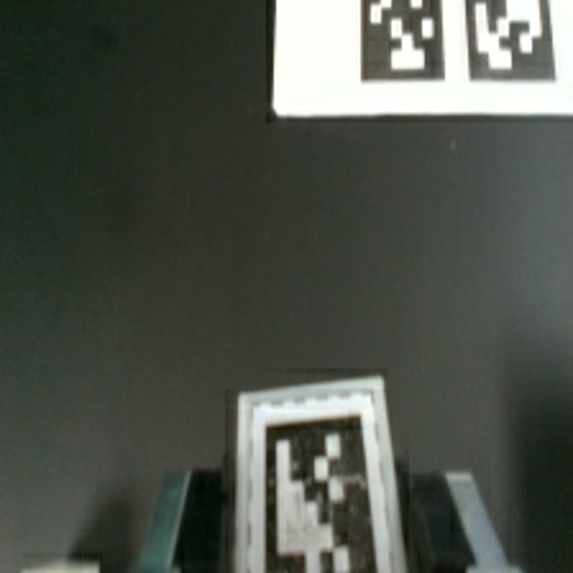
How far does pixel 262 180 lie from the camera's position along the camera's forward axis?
233 millimetres

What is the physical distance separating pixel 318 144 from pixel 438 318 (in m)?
0.086

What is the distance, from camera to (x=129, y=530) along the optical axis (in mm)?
208

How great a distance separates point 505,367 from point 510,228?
1.68 inches

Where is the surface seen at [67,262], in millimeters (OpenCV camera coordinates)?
(-129, -6, 235)

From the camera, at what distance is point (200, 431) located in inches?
8.40

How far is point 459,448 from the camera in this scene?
0.202 meters

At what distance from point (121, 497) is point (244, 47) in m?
0.161

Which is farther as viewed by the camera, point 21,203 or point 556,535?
point 21,203

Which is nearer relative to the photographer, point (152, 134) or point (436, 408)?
point (436, 408)

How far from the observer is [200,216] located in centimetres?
23.3

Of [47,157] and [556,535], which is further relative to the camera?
[47,157]

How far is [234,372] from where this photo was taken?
21.7cm

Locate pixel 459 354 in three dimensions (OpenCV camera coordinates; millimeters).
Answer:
(87, 21, 209)

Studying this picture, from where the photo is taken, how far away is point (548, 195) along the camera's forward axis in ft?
0.716

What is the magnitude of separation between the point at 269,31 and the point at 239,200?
2.56 inches

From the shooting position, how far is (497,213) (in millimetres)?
219

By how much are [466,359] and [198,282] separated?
0.476ft

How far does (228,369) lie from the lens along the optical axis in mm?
217

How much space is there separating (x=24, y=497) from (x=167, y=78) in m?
0.154

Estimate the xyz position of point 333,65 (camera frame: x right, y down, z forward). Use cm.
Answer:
(2.6, -7.3, 24.2)
